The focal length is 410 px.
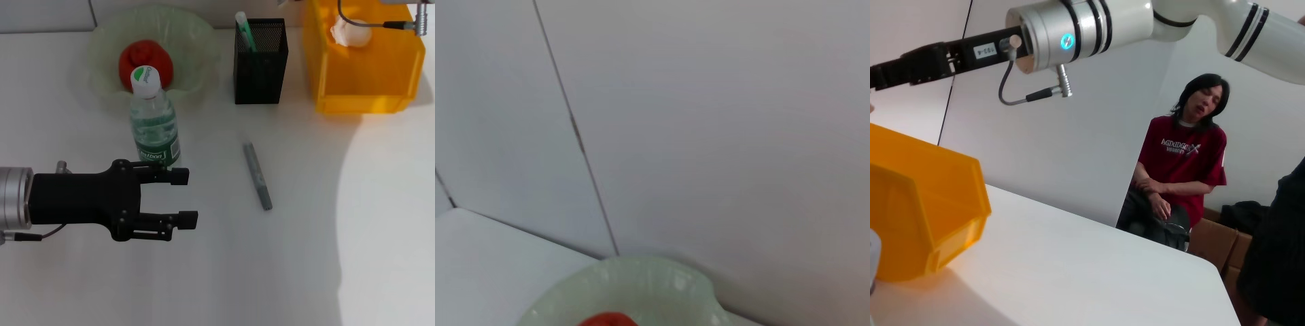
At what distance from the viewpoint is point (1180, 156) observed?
2.151m

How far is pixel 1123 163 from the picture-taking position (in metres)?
0.836

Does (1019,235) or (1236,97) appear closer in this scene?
(1019,235)

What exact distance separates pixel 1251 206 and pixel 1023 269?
2624 millimetres

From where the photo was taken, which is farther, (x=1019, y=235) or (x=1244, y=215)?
(x=1244, y=215)

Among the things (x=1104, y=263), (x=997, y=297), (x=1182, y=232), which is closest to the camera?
(x=997, y=297)

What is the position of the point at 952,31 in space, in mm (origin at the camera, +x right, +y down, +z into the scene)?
(-243, -250, 776)

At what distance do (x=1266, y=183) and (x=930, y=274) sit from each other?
2.767 m

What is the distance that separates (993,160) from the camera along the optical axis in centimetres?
86.9

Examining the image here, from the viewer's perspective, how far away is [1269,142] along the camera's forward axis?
2785mm

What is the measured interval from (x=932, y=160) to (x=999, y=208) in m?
0.227

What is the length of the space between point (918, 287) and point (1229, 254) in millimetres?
2486

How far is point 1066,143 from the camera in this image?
84.2 cm

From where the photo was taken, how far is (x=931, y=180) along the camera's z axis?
53.2 centimetres

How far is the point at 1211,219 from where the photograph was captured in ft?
9.619

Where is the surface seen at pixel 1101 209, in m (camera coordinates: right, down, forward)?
(0.040, 0.093, 0.860)

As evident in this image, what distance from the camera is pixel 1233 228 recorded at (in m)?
2.785

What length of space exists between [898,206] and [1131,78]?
20.72 inches

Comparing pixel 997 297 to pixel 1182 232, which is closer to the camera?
pixel 997 297

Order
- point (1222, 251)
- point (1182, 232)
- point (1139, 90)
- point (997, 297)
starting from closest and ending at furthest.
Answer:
point (997, 297)
point (1139, 90)
point (1182, 232)
point (1222, 251)

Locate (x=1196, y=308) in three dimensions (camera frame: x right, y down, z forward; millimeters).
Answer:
(158, 202, 585)

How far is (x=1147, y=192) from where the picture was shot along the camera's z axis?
2.067 m

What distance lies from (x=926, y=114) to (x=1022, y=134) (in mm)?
184
